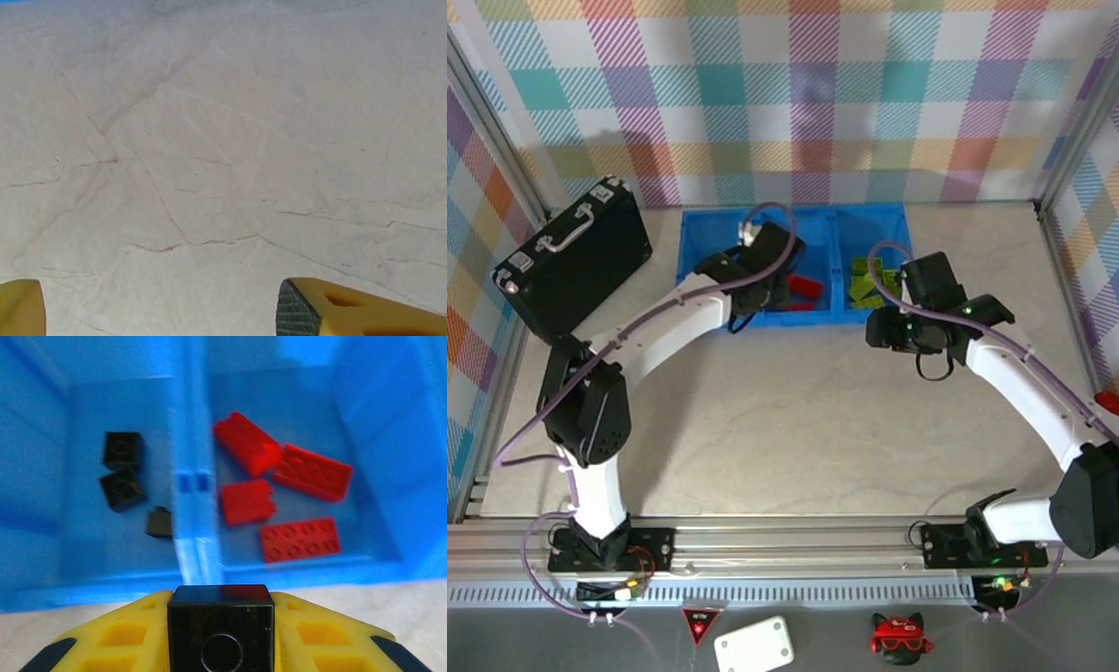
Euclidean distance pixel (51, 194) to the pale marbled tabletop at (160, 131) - 7.3 cm
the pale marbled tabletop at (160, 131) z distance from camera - 25.3 cm
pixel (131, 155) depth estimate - 25.7 cm
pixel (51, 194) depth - 26.5 cm
